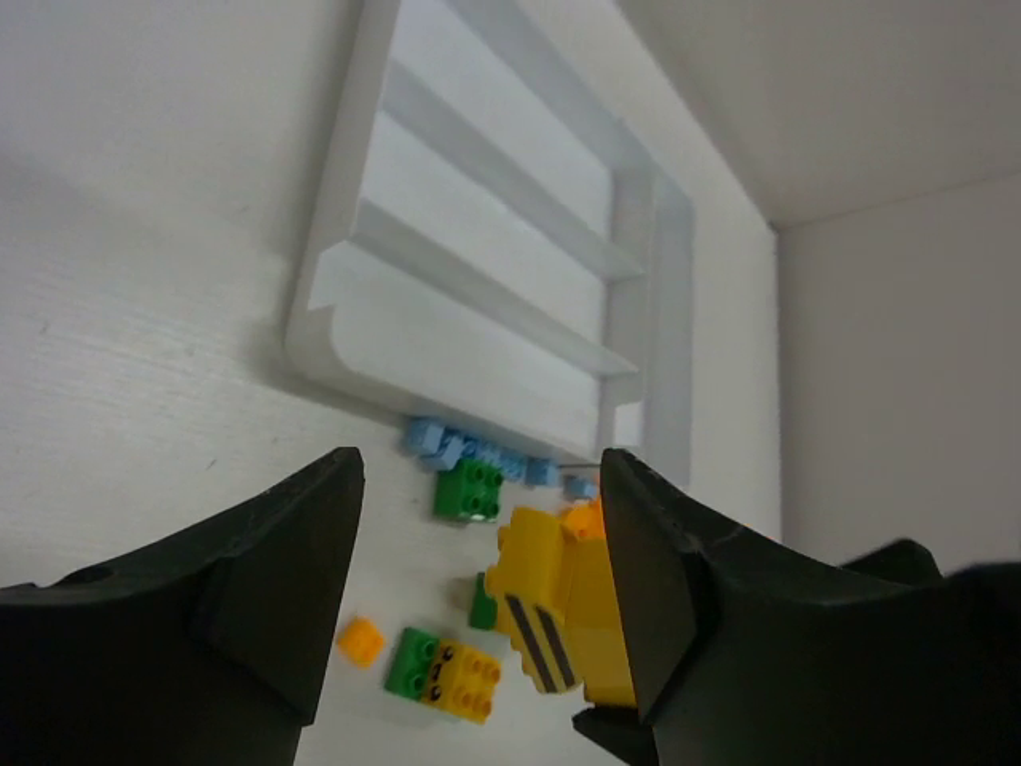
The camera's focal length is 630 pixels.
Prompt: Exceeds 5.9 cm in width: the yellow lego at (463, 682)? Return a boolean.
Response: False

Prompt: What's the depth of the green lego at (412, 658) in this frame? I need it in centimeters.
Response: 31

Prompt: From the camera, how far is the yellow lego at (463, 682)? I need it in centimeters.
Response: 30

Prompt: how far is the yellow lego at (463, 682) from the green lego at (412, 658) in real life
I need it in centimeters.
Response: 3

